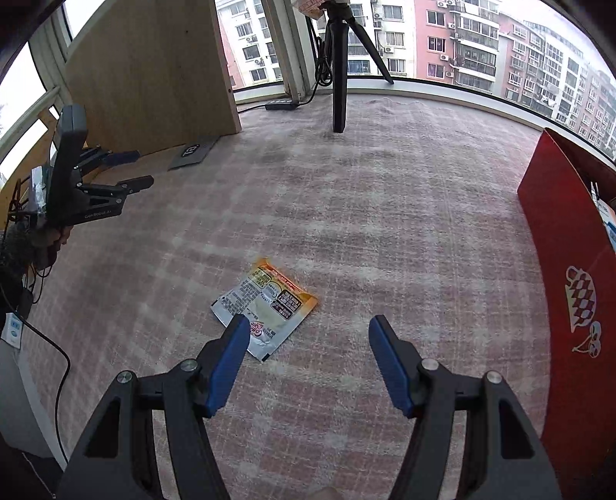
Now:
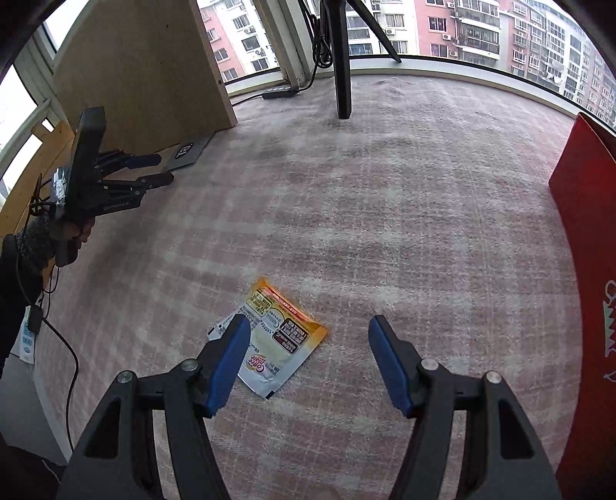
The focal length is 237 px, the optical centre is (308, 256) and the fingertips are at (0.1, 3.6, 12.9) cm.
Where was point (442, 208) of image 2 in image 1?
[417, 209]
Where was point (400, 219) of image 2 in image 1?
[381, 216]
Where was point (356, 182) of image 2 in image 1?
[346, 185]
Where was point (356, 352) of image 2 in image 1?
[342, 318]
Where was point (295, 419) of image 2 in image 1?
[288, 379]
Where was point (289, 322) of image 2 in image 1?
[286, 293]
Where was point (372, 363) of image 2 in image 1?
[356, 328]
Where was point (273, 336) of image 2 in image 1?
[271, 304]
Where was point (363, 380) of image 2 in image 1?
[348, 343]
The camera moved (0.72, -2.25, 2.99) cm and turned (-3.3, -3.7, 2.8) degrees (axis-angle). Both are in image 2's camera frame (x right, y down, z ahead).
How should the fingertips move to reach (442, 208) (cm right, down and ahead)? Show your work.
Same point in image 1: (417, 209)
Lens distortion: large, but it has little effect on this depth
Corrected for the turn = (417, 209) rotated by (3.3, 3.7, -2.8) degrees = (435, 187)
Disparity in y = 187 - 208 = -21 px
Pixels from centre = 187 - 256 = -69 px
Depth = (focal length * move down - pixels from centre * move ahead) / disparity = (237 * (-2.25) - (-69) * 2.99) / (-21) = (-533.25 - (-206.31)) / (-21) = -326.94 / (-21) = 15.6 cm
Right of the camera: about 10.0 cm
Down from the camera: about -3.6 cm
Offset = (right, down, depth) - fingertips = (10.0, -3.6, 15.6) - (0.1, 3.6, 12.9) = (9.9, -7.2, 2.7) cm
Between the fingers? no
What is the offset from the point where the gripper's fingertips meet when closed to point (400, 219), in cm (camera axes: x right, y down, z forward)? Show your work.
Same point in image 1: (381, 216)
Lens distortion: small
Corrected for the turn = (381, 216) rotated by (3.3, 3.7, -2.8) degrees = (397, 197)
Disparity in y = 197 - 219 = -22 px
Pixels from centre = 197 - 256 = -59 px
Depth = (focal length * move down - pixels from centre * move ahead) / disparity = (237 * (-2.25) - (-59) * 2.99) / (-22) = (-533.25 - (-176.41)) / (-22) = -356.84 / (-22) = 16.2 cm
Right of the camera: about 6.7 cm
Down from the camera: about -2.7 cm
Offset = (right, down, depth) - fingertips = (6.7, -2.7, 16.2) - (0.1, 3.6, 12.9) = (6.6, -6.3, 3.3) cm
Between the fingers? no
